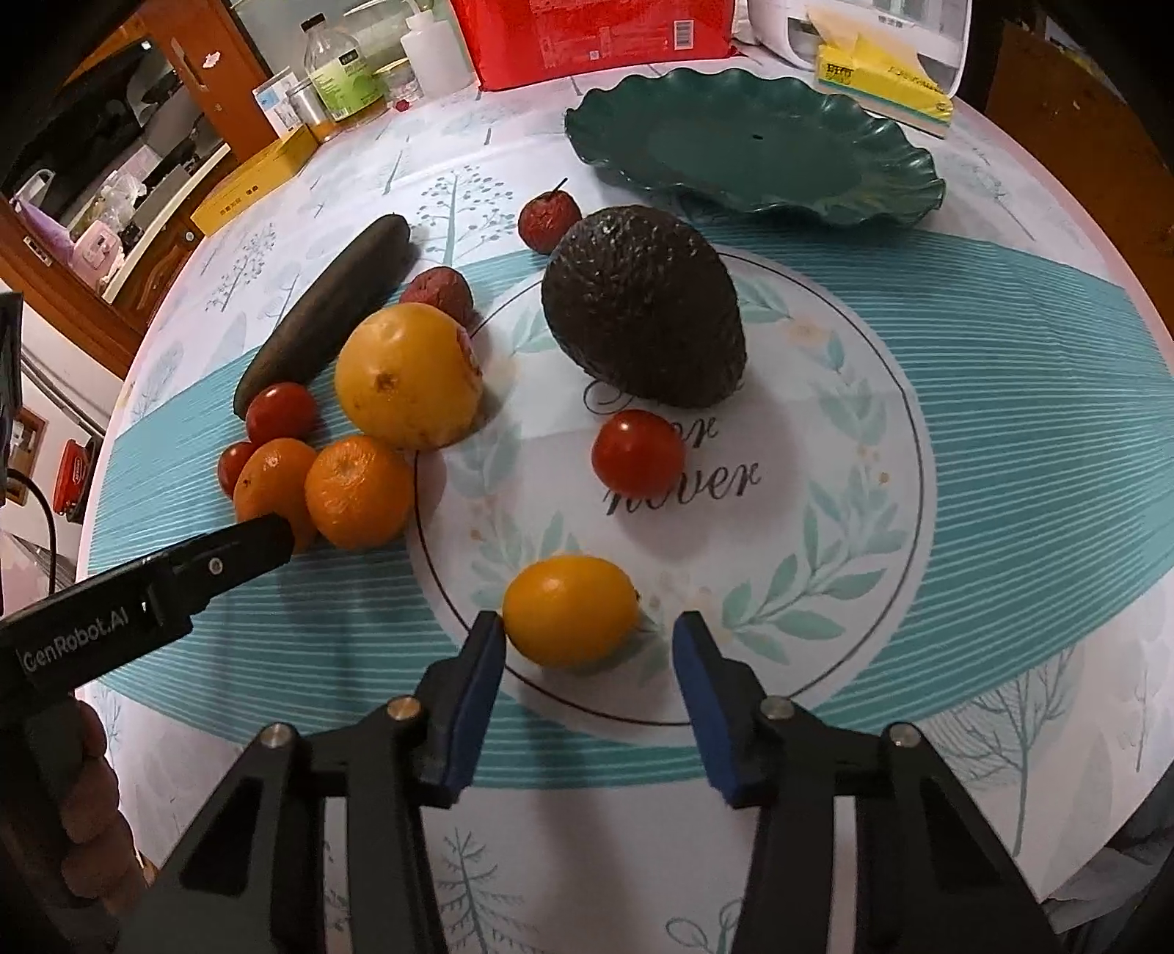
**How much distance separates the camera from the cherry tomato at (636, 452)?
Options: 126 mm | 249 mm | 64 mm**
126 mm

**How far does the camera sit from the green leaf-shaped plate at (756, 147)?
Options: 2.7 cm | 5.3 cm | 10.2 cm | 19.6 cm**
19.6 cm

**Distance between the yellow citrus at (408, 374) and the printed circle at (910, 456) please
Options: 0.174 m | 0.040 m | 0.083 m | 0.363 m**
0.174 m

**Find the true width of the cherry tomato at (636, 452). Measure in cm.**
2.8 cm

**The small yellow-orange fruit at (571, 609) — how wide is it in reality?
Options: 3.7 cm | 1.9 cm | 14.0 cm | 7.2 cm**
3.7 cm

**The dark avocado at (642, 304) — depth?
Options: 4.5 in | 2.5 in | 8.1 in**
4.5 in

